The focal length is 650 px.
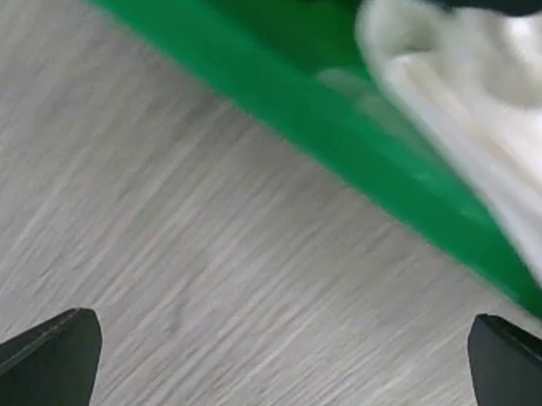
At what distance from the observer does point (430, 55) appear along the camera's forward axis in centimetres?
16.5

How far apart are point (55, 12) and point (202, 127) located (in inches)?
1.90

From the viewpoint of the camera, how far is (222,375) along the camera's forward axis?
21.9cm

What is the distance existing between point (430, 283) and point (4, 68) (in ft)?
0.45

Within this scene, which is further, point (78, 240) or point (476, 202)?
point (78, 240)

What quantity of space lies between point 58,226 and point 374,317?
0.10 m

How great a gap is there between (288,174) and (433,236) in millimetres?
45

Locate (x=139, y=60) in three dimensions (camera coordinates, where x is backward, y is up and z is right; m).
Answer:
(-0.177, 0.038, -0.035)

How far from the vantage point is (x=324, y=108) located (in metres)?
0.17

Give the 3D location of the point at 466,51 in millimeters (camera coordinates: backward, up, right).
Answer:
(-163, 38, 49)

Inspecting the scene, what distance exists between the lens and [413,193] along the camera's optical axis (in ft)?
0.59

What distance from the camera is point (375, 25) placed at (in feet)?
0.53

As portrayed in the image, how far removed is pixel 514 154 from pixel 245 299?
0.299 feet

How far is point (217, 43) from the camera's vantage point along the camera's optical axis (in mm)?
171

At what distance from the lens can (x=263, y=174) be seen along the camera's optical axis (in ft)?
0.61

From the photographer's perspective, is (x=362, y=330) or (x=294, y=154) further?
(x=362, y=330)

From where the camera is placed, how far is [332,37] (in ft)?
0.55

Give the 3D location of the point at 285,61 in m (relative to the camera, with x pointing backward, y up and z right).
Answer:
(-0.171, 0.036, 0.004)

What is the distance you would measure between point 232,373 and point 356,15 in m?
0.12

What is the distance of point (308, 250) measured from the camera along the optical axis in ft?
0.63
